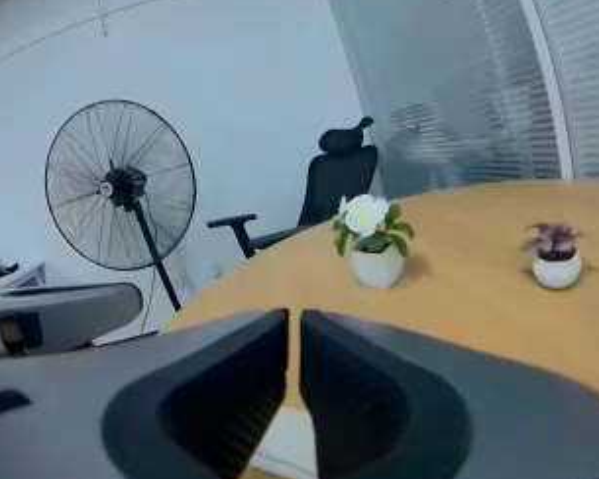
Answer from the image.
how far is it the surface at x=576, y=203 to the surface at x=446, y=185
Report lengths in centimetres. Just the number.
68.4

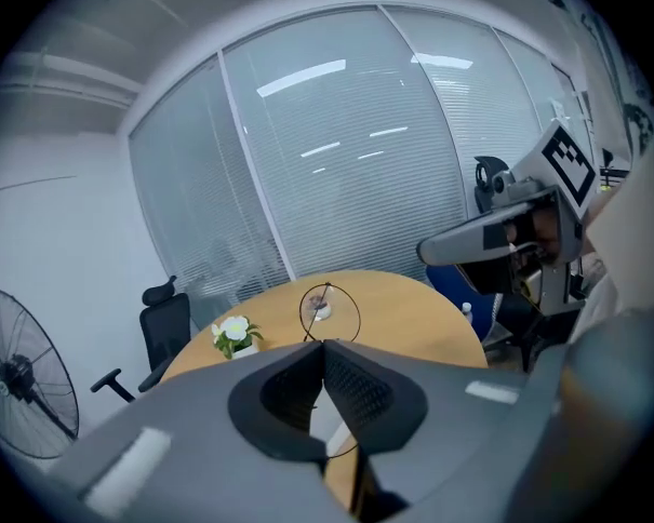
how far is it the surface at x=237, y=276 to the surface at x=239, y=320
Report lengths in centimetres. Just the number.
74.1

